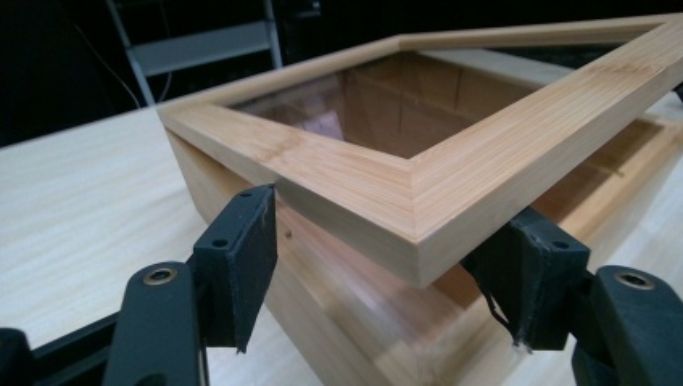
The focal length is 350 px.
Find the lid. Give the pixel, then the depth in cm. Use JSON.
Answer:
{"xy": [363, 185], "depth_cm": 8.6}

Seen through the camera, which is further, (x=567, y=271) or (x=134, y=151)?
(x=134, y=151)

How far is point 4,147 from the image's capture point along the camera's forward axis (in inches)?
67.51

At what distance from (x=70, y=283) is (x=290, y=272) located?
0.199m

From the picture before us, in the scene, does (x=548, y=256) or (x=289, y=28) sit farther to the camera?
(x=289, y=28)

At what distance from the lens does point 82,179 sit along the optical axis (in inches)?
13.01

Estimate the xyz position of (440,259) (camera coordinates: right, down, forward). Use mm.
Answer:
(20, 14, 72)

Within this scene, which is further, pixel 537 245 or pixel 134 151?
pixel 134 151

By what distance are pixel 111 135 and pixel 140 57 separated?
1.677 m

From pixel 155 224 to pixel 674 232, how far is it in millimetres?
368

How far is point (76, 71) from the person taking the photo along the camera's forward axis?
5.129 ft

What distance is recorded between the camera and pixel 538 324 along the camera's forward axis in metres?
0.071

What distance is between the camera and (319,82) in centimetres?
29.7

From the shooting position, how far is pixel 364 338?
0.090 m

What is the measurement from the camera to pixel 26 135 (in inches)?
69.23

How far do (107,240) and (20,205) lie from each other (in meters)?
0.117

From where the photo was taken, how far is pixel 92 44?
174.8 cm

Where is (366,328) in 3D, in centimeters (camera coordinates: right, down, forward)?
(0.7, 3.6, 9.2)

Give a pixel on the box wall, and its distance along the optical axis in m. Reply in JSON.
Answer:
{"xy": [322, 282], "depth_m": 0.109}
